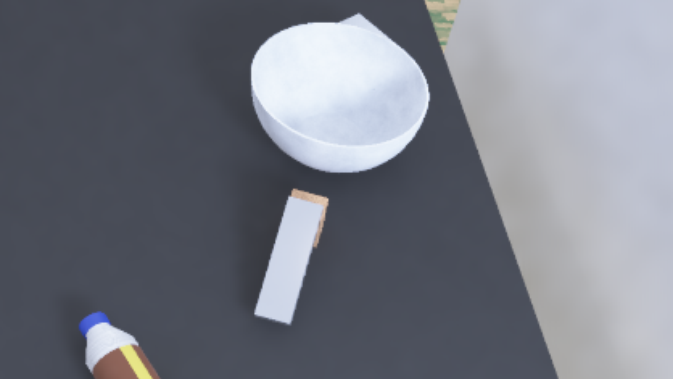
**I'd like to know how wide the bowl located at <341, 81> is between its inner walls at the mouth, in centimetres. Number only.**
22.5

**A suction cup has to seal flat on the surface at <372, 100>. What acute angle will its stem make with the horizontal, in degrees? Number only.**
43

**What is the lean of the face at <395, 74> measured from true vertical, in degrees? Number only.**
17

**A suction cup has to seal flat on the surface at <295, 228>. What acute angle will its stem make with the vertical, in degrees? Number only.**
25

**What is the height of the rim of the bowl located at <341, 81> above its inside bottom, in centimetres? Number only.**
10.8

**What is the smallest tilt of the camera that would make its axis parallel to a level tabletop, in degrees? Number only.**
49

